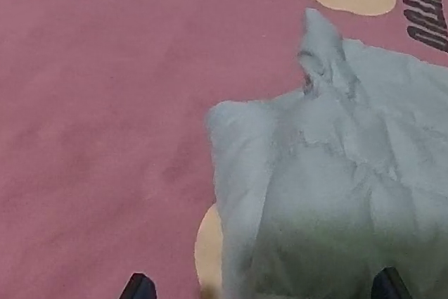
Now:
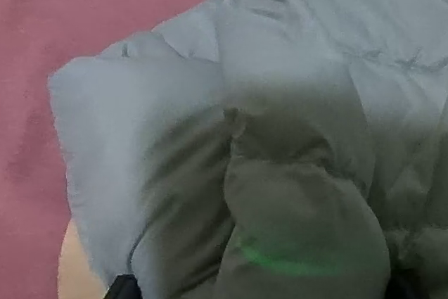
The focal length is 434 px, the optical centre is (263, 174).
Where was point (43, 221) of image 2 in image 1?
[190, 207]
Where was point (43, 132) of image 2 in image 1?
[191, 152]
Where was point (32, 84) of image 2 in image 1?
[182, 119]
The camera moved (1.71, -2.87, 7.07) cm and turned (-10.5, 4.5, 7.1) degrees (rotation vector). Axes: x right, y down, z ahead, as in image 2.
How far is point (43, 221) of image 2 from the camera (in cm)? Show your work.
In image 1: (190, 207)
Lens distortion: too large to triangulate
Depth by eye ≈ 11.4 cm
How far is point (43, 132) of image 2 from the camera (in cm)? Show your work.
In image 1: (191, 152)
Lens distortion: too large to triangulate
Depth by eye ≈ 12.7 cm
